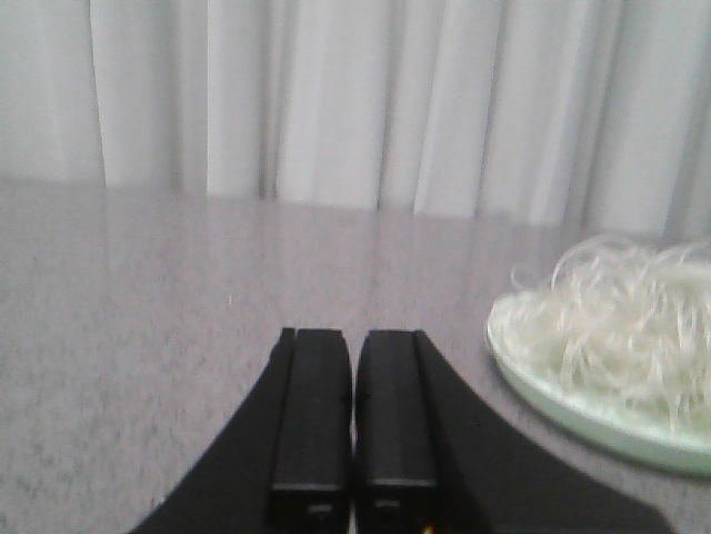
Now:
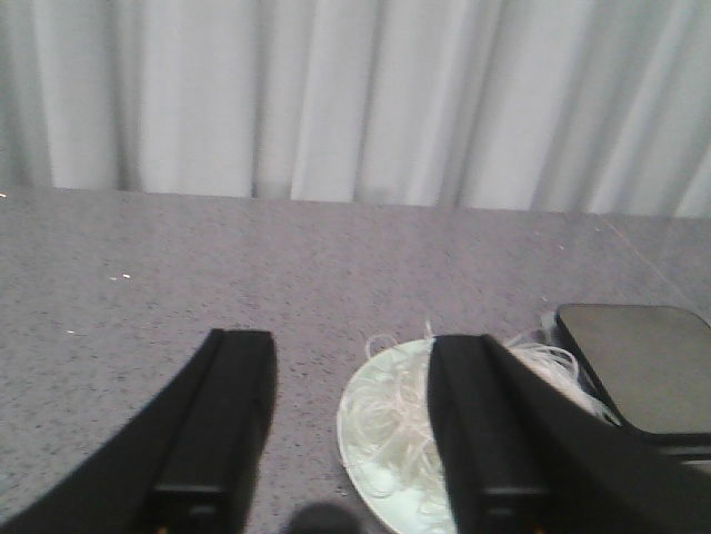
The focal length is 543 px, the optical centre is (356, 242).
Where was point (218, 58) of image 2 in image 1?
[359, 76]
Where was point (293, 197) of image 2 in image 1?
[416, 213]
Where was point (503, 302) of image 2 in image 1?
hidden
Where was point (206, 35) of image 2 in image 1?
[350, 55]
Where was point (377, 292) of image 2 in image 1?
[507, 268]
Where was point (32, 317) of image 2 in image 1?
[189, 254]
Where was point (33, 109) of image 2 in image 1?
[199, 126]
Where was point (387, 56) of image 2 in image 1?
[511, 77]
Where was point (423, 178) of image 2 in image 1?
[547, 195]
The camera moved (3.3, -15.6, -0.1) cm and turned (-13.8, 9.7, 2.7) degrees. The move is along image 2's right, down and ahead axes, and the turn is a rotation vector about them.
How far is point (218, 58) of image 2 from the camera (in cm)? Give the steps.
In image 1: (359, 76)
Lens distortion: small
Corrected for the turn = (359, 76) rotated by (13.8, -9.7, -2.7) degrees = (249, -84)
Shift in y = -84 − 58 = -142 px
Pixels from centre = -84 − 242 = -326 px
Depth = (focal length × move down − pixels from centre × move ahead) / shift = (543 × (-15.6) − (-326) × (-0.1)) / (-142) = (-8470.8 − 32.6) / (-142) = -8503.4 / (-142) = 59.9 cm
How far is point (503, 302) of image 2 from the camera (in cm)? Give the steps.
In image 1: hidden, so can't triangulate
Estimated depth ≈ 54.0 cm
